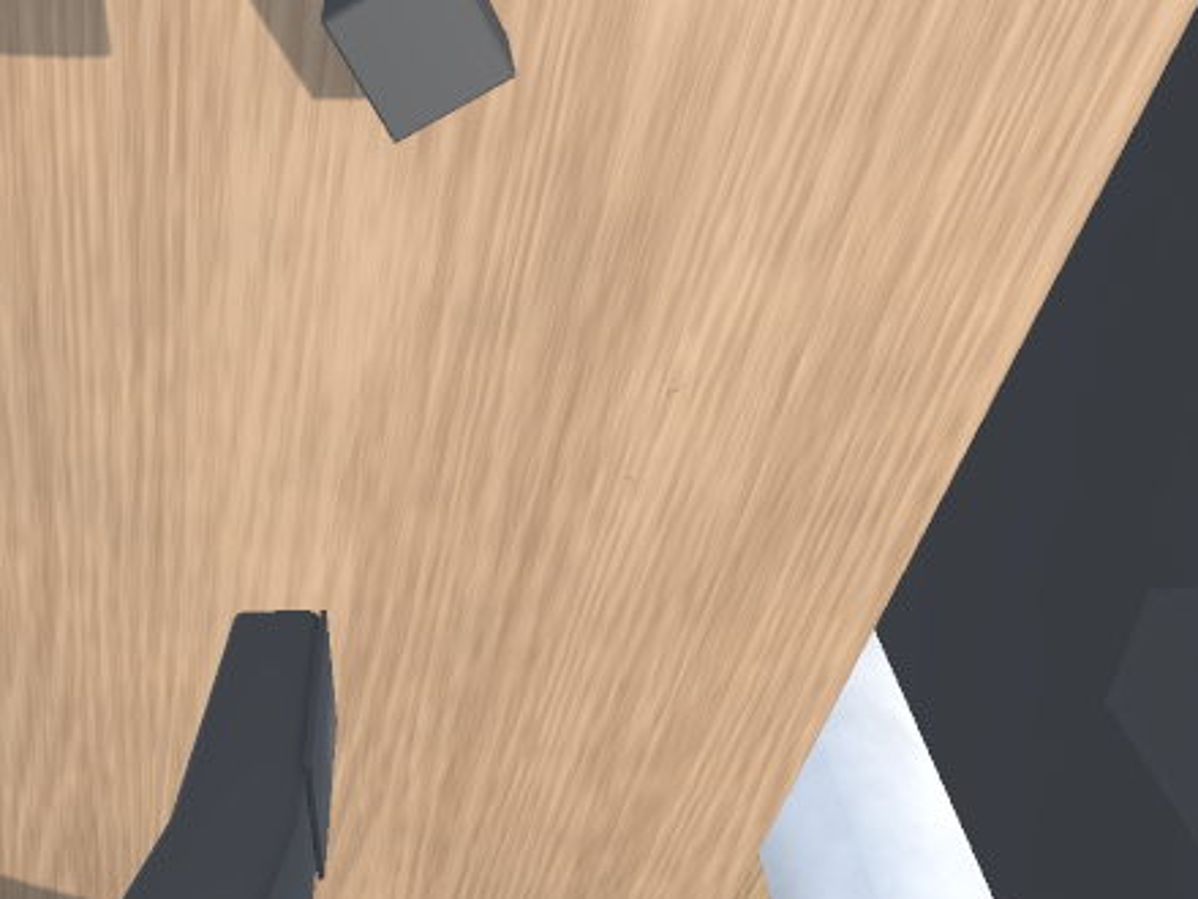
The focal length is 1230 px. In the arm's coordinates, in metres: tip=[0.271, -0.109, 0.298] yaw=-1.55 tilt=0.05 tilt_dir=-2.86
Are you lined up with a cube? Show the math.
Cube: pixel (420, 55)
Where the gripper would land: (540, 23)
Offset right in the picture ≈ -0.028 m
Offset up in the picture ≈ 0.003 m
Picture right, in the arm's axes = (cos(yaw), sin(yaw)) = (cos(-1.55), sin(-1.55)) = (0.021, -1.000)
Picture up, in the arm's axes = (-sin(yaw), cos(yaw)) = (1.000, 0.021)
Move = offset right · picture right + offset up · picture up = -0.028 · (0.021, -1.000) + 0.003 · (1.000, 0.021) = (0.002, 0.028) m
Goal = tip + move = (0.271, -0.109) + (0.002, 0.028) = (0.273, -0.081) m
Length of the move = √(0.002² + 0.028²) = 0.028 m
Lined up (within 0.02 m)? 0.028 ≥ 0.02, so no
